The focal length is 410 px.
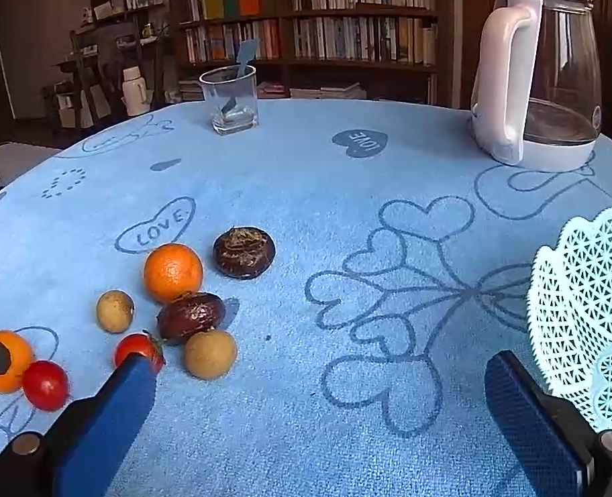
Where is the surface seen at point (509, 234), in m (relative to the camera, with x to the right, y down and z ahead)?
(0.152, -0.010, 0.282)

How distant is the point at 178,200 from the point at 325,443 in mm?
267

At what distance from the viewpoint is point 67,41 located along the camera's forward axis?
299.3 centimetres

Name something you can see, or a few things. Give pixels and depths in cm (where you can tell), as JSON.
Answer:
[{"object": "kettle", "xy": [536, 70], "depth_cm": 33.1}, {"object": "glass", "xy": [231, 100]}]

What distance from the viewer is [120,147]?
0.501 metres

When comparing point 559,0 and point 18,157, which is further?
point 18,157

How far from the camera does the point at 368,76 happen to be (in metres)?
1.936

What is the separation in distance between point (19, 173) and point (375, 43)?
5.768ft

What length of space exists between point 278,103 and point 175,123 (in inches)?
6.10

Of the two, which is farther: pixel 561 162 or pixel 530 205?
pixel 561 162

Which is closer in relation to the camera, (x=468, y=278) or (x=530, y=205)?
(x=468, y=278)

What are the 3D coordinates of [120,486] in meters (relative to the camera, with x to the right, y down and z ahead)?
(-0.088, 0.112, 0.156)

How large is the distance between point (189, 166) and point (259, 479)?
0.341 metres

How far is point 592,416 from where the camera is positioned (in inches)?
6.18

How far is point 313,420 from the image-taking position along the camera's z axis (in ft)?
0.604

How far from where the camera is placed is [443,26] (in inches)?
61.94

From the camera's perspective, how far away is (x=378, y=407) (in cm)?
18.6

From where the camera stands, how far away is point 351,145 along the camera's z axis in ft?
1.437
